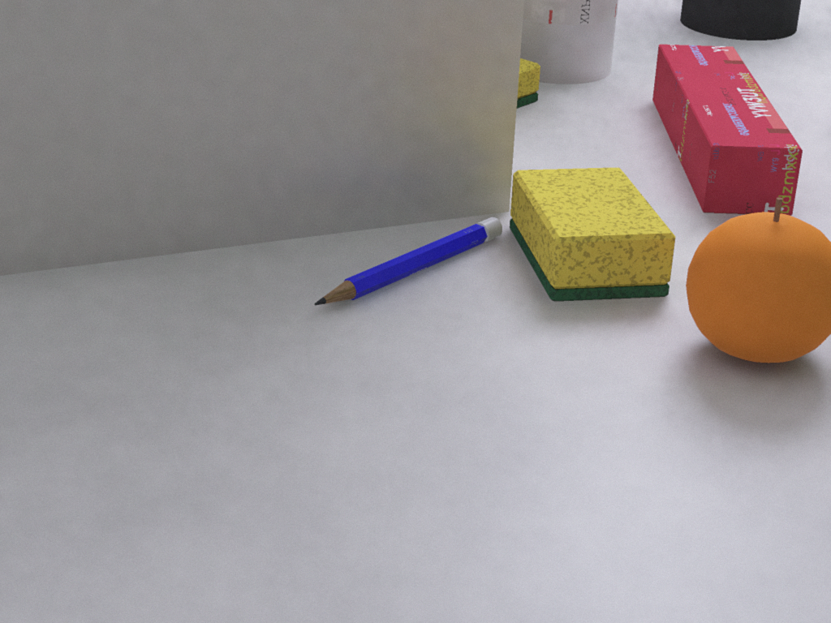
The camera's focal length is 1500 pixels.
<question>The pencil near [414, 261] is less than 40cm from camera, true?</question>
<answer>no</answer>
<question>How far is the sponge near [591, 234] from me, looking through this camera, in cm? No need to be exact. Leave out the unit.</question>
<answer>69</answer>
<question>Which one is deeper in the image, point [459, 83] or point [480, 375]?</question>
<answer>point [459, 83]</answer>
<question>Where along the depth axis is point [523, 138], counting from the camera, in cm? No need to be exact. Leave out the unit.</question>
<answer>90</answer>
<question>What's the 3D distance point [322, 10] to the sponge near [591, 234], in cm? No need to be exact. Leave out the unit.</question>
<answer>16</answer>
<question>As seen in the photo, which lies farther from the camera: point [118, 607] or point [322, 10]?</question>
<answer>point [322, 10]</answer>
